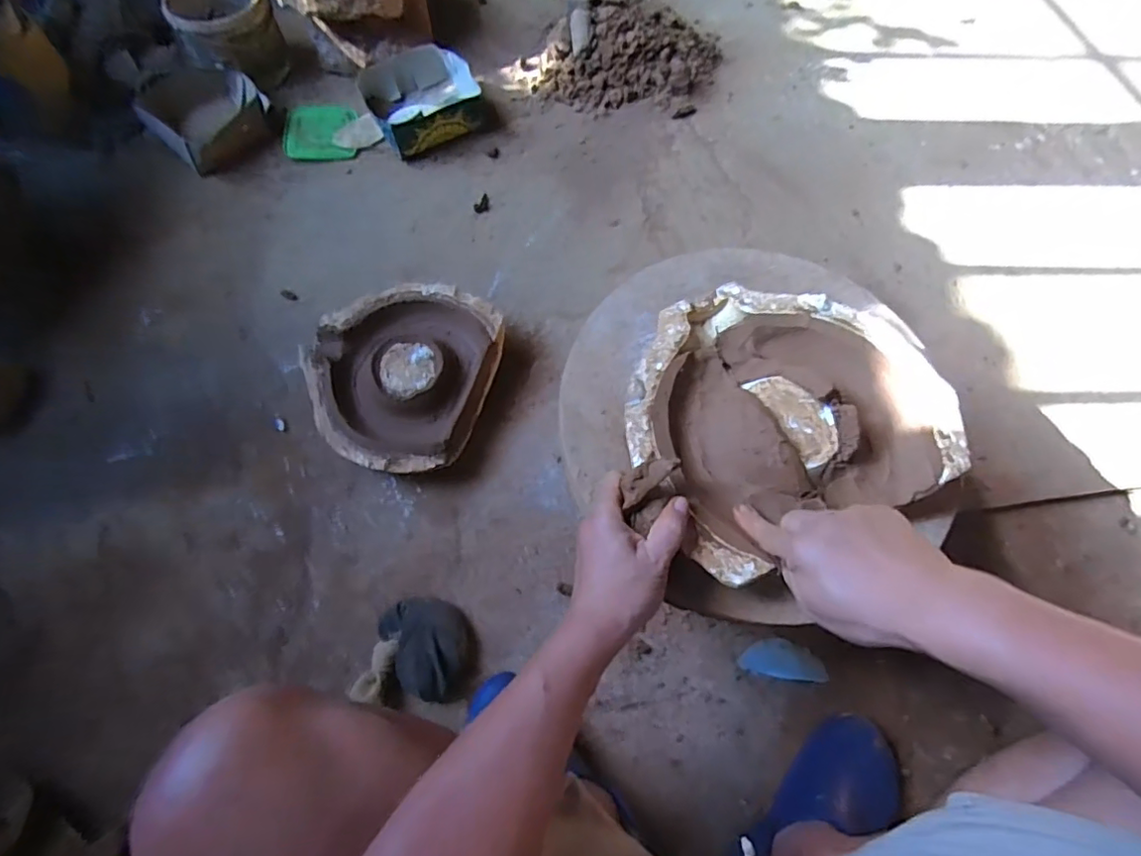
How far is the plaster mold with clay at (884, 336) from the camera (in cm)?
50.7
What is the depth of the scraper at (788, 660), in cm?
76.3
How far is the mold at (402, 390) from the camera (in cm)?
85.3
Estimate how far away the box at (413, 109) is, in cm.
110.2
